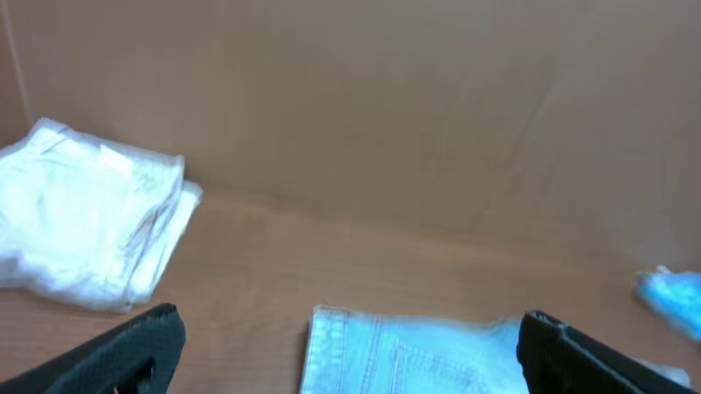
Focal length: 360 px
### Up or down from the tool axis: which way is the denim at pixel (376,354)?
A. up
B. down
B.

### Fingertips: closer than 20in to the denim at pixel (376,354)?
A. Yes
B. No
A.

